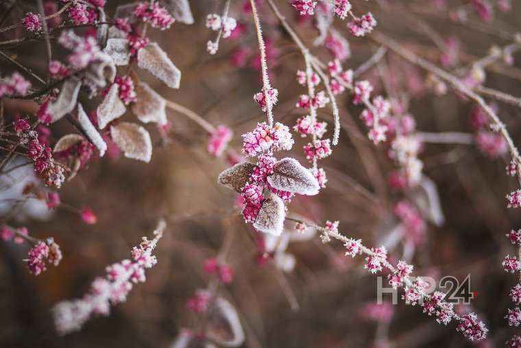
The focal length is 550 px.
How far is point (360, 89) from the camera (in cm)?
33.8
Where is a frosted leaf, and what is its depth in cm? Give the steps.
Location: (293, 178)
Edges: (273, 169), (319, 188)
Size in pixels = √((319 - 273)² + (188 - 169)²) = 50 px
Actual size ≈ 2.5 cm
Depth = focal length · actual size / size in pixels = 550 · 2.5 / 50 = 27.5 cm
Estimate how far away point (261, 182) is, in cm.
28.6
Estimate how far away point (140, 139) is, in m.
0.32
